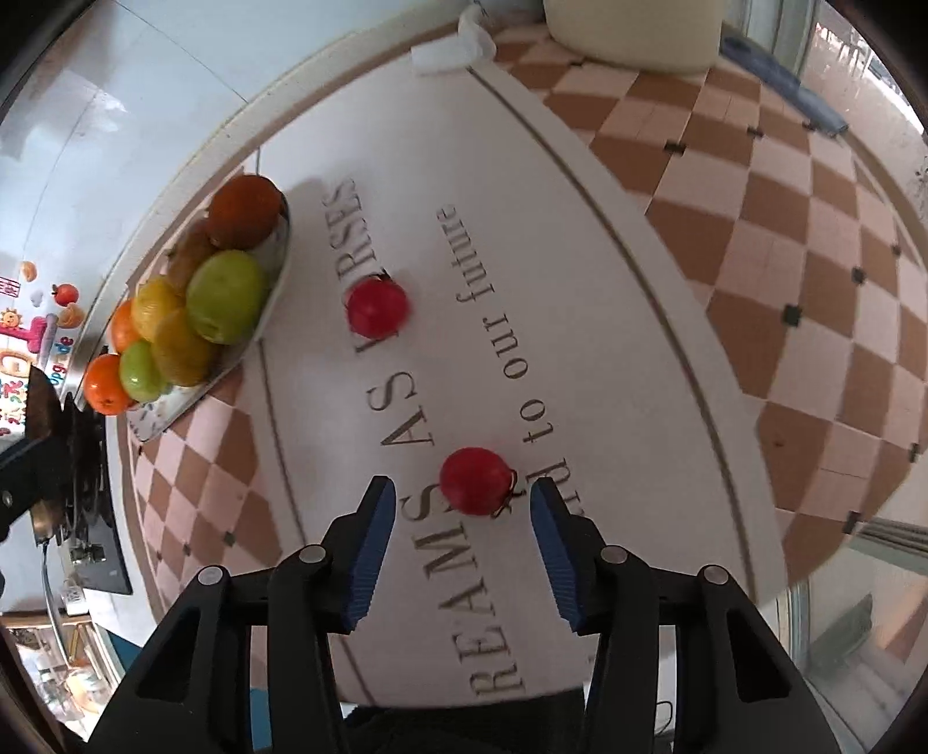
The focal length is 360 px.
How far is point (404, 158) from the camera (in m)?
0.208
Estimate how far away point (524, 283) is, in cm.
16.9
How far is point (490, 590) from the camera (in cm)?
15.2
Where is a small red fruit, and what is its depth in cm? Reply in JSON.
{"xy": [475, 481], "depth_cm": 14.1}
